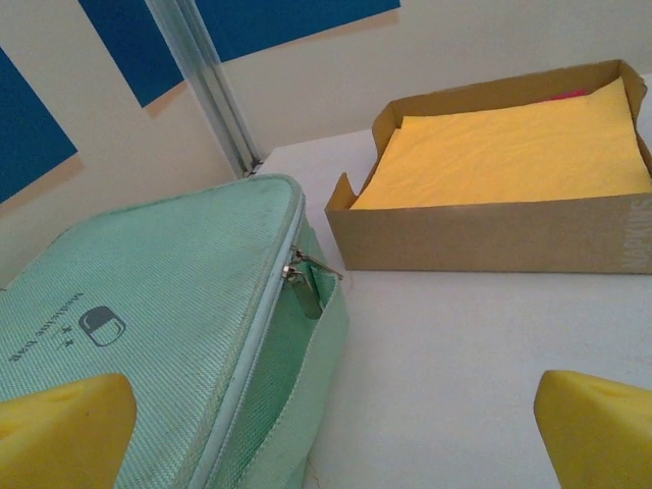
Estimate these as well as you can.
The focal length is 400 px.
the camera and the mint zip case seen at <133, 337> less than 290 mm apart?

yes

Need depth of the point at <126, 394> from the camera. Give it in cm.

approx. 9.2 cm

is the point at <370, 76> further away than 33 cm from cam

yes

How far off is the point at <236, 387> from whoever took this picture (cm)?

approx. 15.1 cm

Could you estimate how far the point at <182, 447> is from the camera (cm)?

approx. 13.3 cm

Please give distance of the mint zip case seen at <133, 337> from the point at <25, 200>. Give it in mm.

approx. 223 mm

